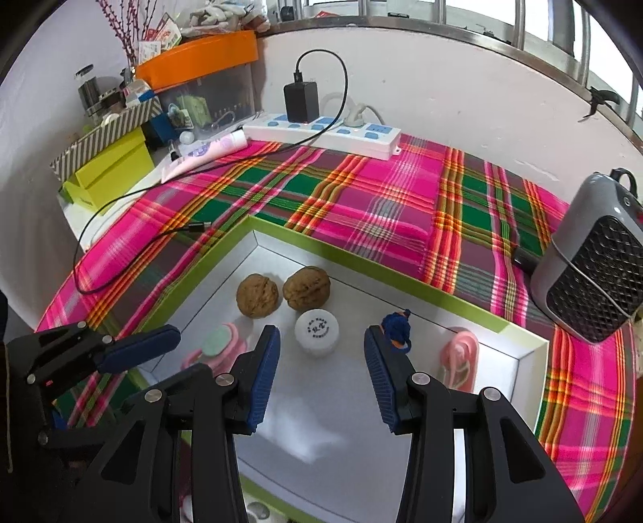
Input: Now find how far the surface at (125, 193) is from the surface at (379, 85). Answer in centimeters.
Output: Approx. 49.9 centimeters.
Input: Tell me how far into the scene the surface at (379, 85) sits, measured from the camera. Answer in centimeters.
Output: Approx. 35.5 centimeters.
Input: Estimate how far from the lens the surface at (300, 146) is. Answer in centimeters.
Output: Approx. 33.3 centimeters.
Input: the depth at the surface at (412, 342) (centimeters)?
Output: Approx. 15.1 centimeters.
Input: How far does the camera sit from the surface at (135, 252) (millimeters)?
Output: Approx. 224 millimeters.
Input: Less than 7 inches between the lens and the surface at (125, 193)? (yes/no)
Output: No.
